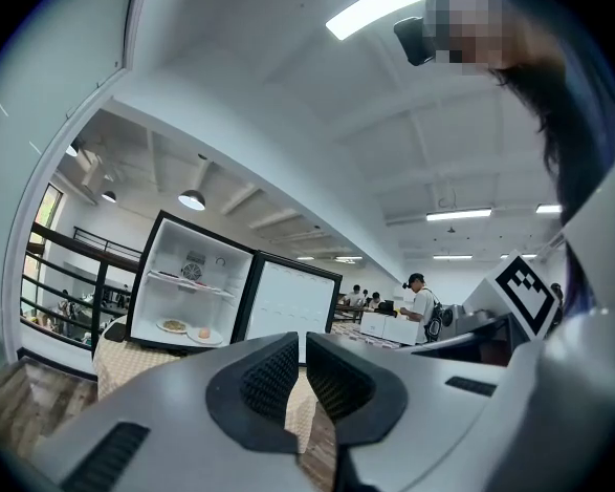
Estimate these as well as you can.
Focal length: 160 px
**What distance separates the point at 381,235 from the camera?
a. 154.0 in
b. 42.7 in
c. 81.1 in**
a

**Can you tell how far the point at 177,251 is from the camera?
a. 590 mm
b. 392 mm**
a

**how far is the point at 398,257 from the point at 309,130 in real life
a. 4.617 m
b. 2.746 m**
a

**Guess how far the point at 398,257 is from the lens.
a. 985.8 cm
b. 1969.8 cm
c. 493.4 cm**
c

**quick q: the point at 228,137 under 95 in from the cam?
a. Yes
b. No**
a

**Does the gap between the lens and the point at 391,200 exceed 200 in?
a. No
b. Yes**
a

